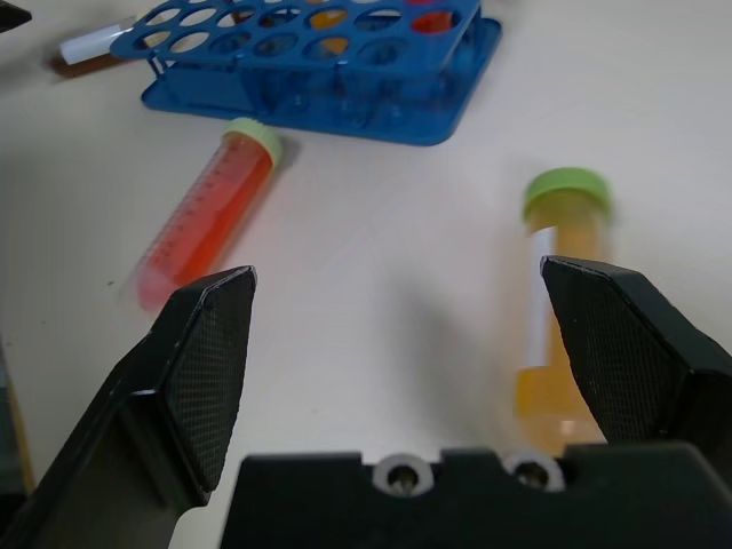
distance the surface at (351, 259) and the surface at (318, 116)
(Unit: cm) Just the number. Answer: 10.9
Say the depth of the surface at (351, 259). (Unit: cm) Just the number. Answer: 21.3
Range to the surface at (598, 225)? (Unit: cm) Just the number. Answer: 18.1
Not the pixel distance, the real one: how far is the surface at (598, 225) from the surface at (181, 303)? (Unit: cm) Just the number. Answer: 16.6
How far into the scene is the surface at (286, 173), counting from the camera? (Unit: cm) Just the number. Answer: 25.9
